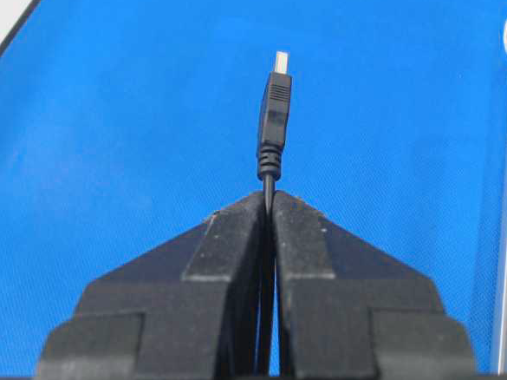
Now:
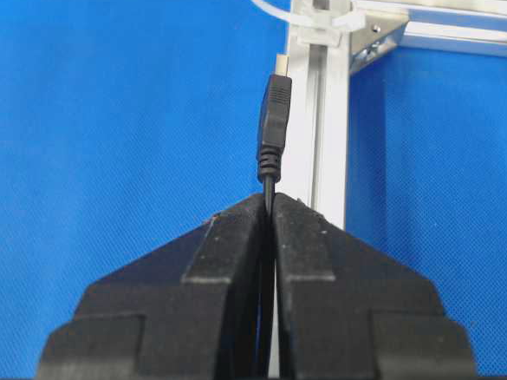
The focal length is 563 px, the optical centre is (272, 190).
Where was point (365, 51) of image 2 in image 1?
out of view
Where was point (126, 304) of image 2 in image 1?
on the gripper
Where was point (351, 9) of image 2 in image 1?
out of view
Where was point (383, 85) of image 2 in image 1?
out of view
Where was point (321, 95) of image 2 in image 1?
out of view
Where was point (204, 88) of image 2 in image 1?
[429, 133]
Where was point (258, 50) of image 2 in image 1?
[482, 103]
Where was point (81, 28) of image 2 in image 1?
[311, 60]
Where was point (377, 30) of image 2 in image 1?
out of view
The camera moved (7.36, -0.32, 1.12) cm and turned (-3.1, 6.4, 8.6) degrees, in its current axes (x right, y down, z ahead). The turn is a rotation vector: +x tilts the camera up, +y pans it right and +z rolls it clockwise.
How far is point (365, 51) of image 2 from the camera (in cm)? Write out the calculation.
Same point in image 1: out of view, so can't triangulate
Depth by eye: about 26.7 cm
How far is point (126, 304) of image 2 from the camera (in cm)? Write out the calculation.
Same point in image 1: it moves with the camera, so can't triangulate
Depth by eye: about 7.6 cm
